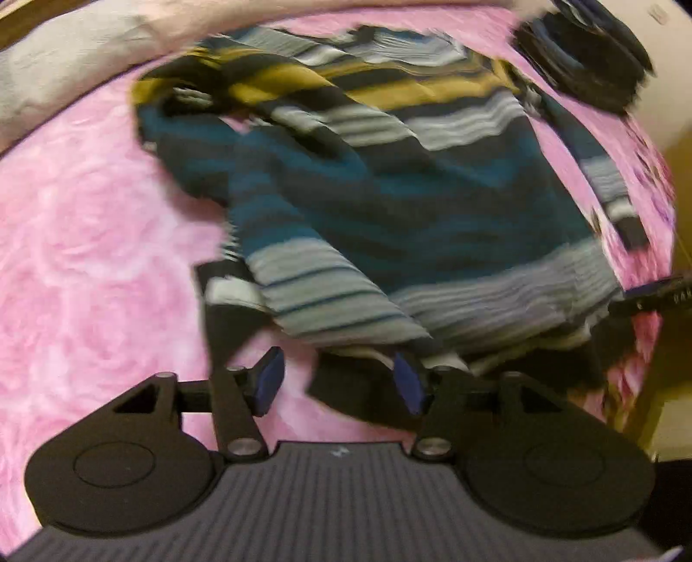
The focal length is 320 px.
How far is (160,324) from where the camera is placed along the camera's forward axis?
0.204 meters

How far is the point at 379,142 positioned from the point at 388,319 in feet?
0.520

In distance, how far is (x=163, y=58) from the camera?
1.052 feet

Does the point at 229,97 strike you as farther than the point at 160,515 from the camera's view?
Yes

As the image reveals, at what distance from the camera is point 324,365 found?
20.6 centimetres

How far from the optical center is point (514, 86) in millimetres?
407

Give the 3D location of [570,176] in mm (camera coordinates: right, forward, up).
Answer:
(312, 351, 149)

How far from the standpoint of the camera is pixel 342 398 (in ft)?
0.656

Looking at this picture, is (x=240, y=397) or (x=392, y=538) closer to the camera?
(x=392, y=538)

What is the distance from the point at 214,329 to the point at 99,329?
103 mm

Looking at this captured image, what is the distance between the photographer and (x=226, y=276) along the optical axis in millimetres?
204

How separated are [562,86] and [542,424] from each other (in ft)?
2.488

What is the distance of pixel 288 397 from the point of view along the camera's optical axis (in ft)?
0.659

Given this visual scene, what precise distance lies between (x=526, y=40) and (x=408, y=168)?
66.2cm

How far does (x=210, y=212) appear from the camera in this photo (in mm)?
243

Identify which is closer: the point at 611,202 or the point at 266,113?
the point at 266,113

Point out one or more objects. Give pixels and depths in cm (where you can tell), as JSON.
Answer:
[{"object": "pink blanket", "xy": [87, 259], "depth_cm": 21.0}, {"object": "striped shirt", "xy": [389, 182]}]

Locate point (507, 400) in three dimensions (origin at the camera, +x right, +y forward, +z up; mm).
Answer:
(45, 78, -32)
